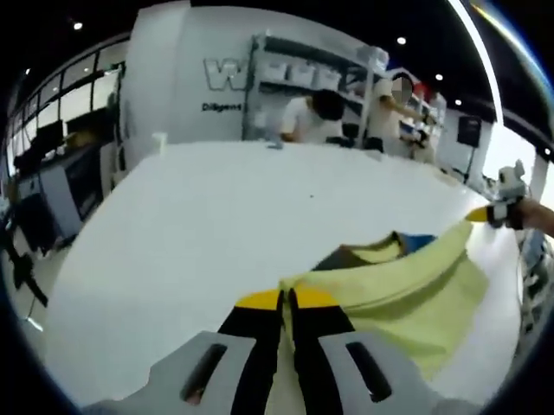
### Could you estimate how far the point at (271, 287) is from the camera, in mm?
191mm

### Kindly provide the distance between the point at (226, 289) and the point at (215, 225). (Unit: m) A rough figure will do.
0.12m

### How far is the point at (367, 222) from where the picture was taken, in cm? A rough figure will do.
33cm

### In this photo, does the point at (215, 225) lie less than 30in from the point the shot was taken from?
yes

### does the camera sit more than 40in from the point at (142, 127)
yes

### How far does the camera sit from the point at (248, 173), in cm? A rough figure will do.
48cm

